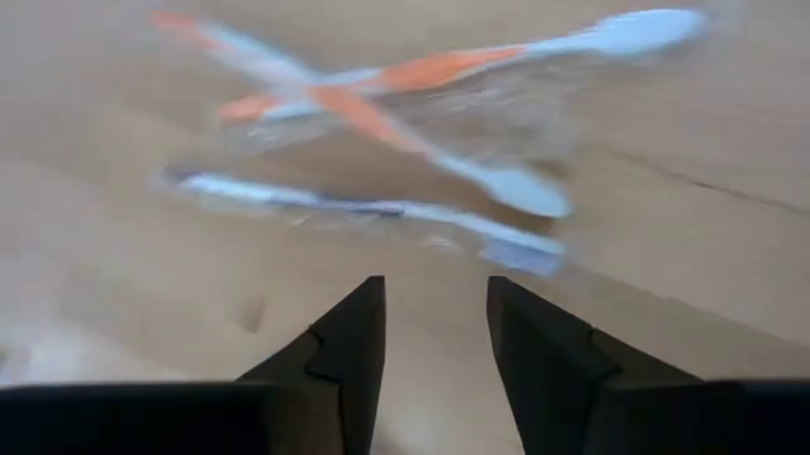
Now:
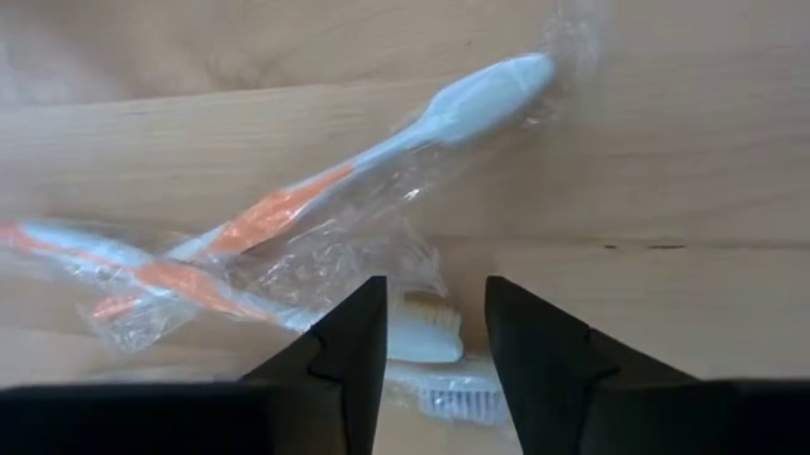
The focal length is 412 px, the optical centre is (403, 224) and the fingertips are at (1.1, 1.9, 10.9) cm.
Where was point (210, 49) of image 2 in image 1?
out of view
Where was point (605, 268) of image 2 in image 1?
[662, 189]
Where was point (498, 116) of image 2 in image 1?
[645, 48]
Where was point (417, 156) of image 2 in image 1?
[573, 59]
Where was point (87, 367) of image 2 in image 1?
[184, 160]
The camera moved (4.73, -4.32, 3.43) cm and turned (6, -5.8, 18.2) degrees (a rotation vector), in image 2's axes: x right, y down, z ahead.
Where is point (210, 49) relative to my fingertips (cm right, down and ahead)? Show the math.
Same point in image 1: out of view, so can't triangulate
Depth ≈ 12.5 cm
Right of the camera = (x − centre x) × depth / focal length = (210 − 403) × 12.5 / 412 = -5.9 cm
Down from the camera = (y − centre y) × depth / focal length = (49 − 224) × 12.5 / 412 = -5.3 cm
Offset = (right, down, depth) − fingertips = (-5.9, -5.3, 12.5) − (1.1, 1.9, 10.9) = (-7.0, -7.2, 1.6) cm
Between the fingers? no
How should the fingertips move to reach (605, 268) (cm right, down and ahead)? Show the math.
Same point in image 1: (662, 189)
Lens distortion: small
Corrected for the turn = (662, 189) rotated by (-6, 5.8, -18.2) degrees = (700, 140)
Disparity in y = 140 − 268 = -128 px
Pixels from centre = 140 − 224 = -84 px
Depth = (focal length × move down − pixels from centre × move ahead) / disparity = (412 × (-4.32) − (-84) × 3.43) / (-128) = (-1779.84 − (-288.12)) / (-128) = -1491.72 / (-128) = 11.7 cm
Right of the camera = (x − centre x) × depth / focal length = (605 − 403) × 11.7 / 412 = 5.7 cm
Down from the camera = (y − centre y) × depth / focal length = (268 − 224) × 11.7 / 412 = 1.2 cm
Offset = (right, down, depth) − fingertips = (5.7, 1.2, 11.7) − (1.1, 1.9, 10.9) = (4.6, -0.7, 0.8) cm
Between the fingers? maybe
